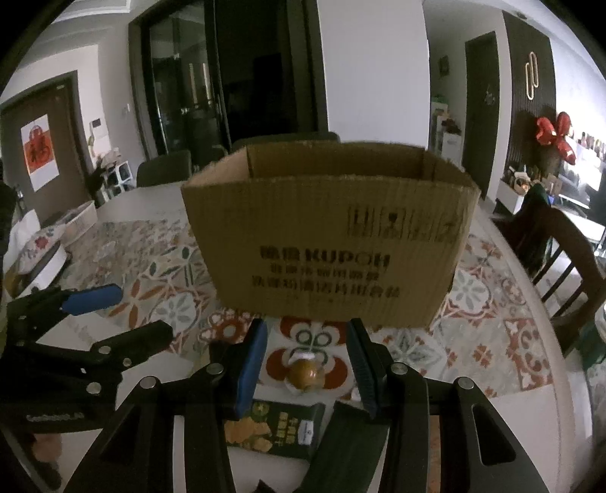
**Question:** The surface at (131, 133) from the surface at (229, 396), distance? [inches]
**Answer:** 91.1 inches.

**Question:** The surface at (445, 256) from the surface at (241, 400), distance? [inches]
**Answer:** 6.4 inches.

**Question:** The surface at (265, 394) from the surface at (470, 273), distance? [inches]
**Answer:** 11.7 inches.

**Question:** State how much farther from the camera the surface at (445, 256) is than the surface at (229, 396). [inches]
**Answer:** 3.4 inches.

